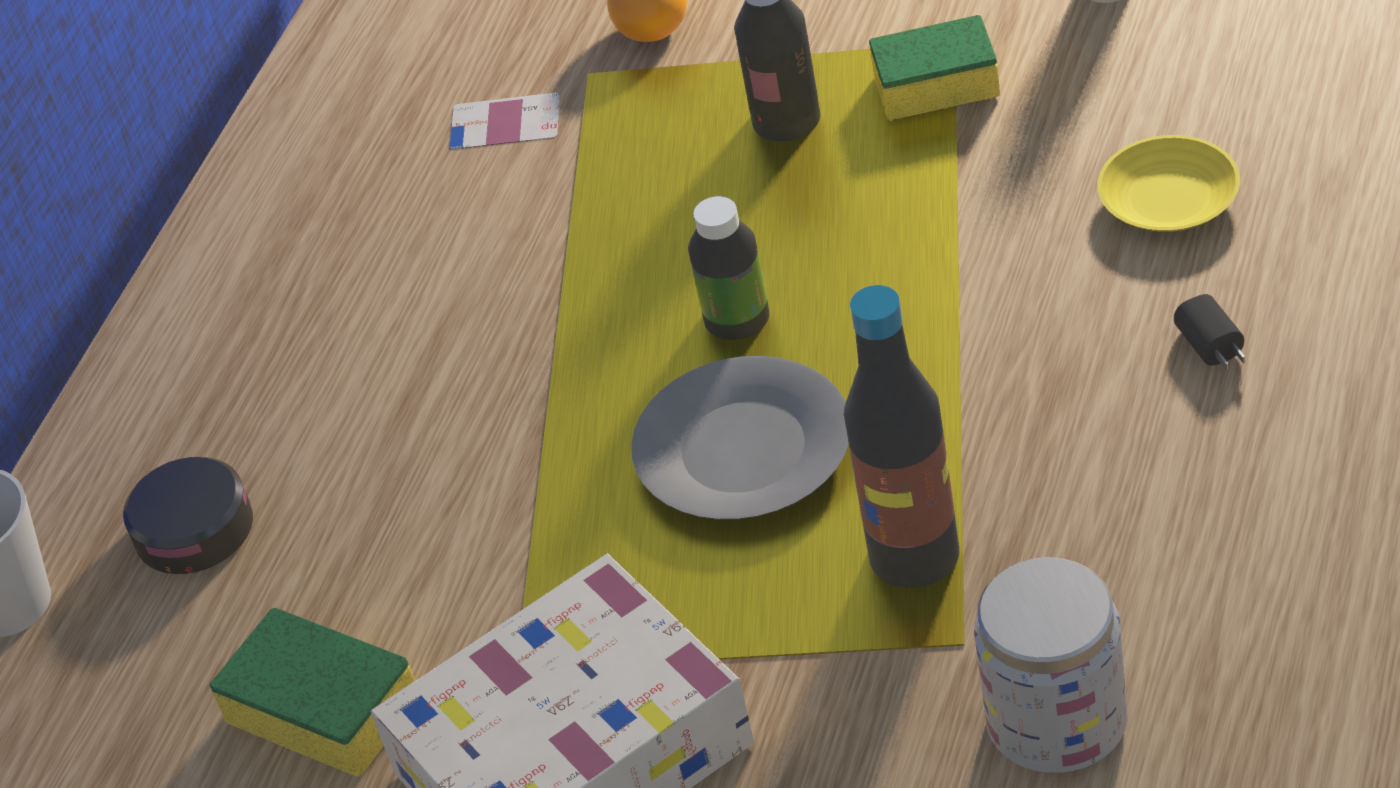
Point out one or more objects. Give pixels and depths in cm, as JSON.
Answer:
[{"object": "bottle", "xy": [898, 451], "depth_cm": 177.9}, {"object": "can", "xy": [188, 515], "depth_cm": 197.4}]

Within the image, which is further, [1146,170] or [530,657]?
[1146,170]

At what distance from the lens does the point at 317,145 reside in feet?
7.503

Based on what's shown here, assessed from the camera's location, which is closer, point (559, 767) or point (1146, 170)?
point (559, 767)

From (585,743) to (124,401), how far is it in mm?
554

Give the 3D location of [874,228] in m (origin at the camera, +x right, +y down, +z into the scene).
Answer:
(0.128, -0.122, 2.116)

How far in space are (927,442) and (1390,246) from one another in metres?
0.439

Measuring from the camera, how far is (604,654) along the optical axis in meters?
1.787

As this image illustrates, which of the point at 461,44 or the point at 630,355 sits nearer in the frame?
the point at 630,355

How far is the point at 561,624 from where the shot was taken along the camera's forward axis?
1809 millimetres

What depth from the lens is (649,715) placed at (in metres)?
1.748

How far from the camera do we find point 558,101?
227.7 centimetres

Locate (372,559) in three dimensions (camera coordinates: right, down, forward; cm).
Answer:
(-22.4, 11.3, 196.6)

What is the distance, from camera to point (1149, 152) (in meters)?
2.112

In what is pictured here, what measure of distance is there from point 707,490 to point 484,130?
451 mm

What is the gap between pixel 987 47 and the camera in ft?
7.151

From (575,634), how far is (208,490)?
0.331 m

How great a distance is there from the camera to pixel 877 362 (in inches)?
68.70
